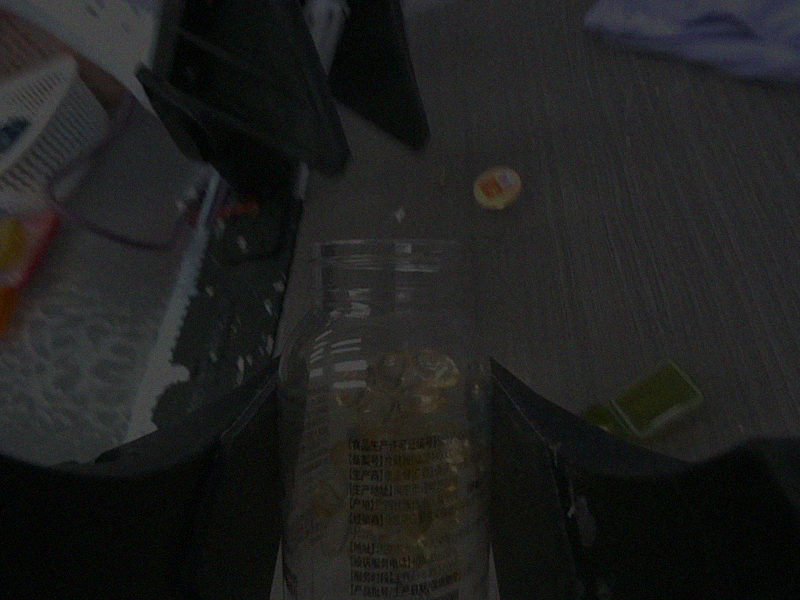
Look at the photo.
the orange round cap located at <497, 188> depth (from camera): 38.2cm
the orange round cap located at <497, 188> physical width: 3.8cm
